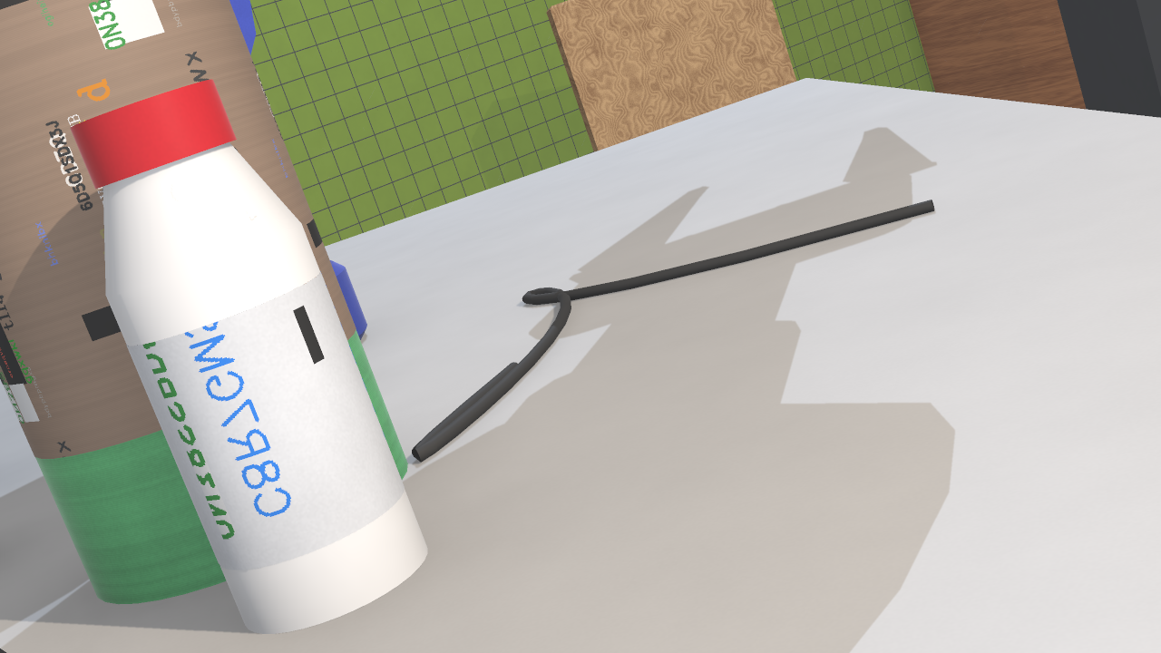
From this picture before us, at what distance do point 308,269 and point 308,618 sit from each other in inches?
2.82

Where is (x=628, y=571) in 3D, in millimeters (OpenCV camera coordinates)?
(9, 45, 262)

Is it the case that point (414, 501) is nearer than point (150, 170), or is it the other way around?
point (150, 170)

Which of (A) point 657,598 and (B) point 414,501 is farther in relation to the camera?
(B) point 414,501

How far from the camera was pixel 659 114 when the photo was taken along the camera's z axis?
246.1cm

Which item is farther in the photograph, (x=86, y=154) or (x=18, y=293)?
(x=18, y=293)

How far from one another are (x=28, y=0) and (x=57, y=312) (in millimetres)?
70

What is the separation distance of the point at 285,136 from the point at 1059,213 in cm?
280.2

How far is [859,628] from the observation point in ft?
0.692

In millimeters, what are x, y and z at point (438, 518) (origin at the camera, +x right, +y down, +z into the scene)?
(-33, 45, 332)

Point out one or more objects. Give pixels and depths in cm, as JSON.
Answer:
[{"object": "bottle", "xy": [247, 366], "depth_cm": 28.0}]

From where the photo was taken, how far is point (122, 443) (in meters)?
0.334

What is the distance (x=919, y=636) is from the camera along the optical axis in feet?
0.664

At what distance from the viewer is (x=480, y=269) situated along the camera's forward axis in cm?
69.5

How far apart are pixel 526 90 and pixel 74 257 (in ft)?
10.347

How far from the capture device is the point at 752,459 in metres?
0.298

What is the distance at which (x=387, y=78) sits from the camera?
126.71 inches

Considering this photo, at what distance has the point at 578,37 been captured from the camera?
2.429 meters
